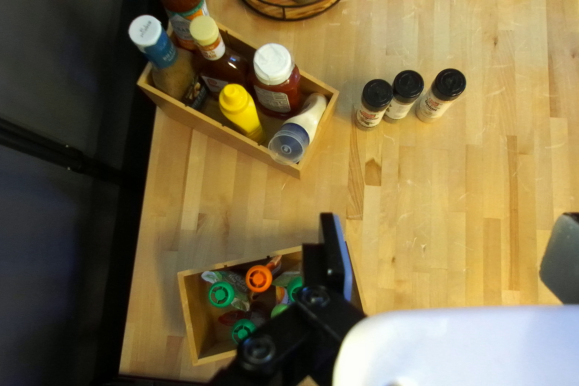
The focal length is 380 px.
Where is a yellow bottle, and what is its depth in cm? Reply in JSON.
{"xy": [238, 107], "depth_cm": 52.3}
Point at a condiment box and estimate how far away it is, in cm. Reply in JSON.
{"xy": [207, 121], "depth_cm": 57.2}
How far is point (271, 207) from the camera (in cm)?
64.4
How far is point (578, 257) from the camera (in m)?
0.132
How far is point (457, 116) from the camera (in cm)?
65.3
